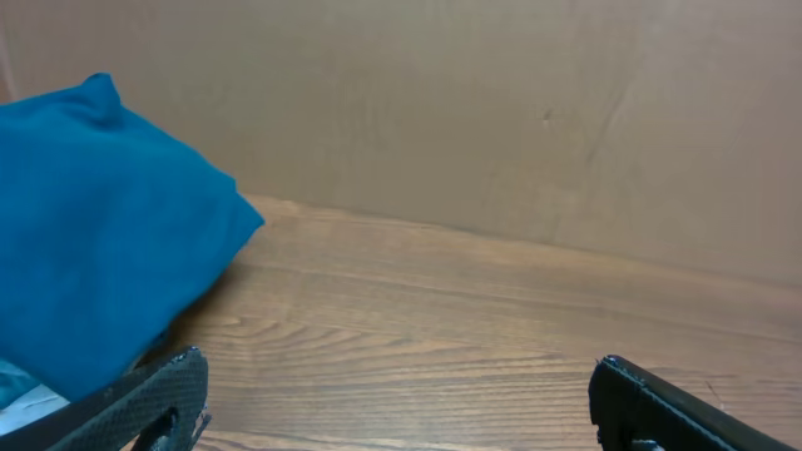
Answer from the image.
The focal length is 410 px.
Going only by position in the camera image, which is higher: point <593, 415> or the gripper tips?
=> the gripper tips
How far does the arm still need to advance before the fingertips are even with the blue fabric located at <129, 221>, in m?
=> 0.190 meters
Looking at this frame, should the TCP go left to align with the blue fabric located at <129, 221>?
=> yes
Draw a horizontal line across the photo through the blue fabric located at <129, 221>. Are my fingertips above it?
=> no
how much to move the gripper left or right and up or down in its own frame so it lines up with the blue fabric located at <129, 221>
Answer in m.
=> left: 0.196 meters, down: 0.051 meters
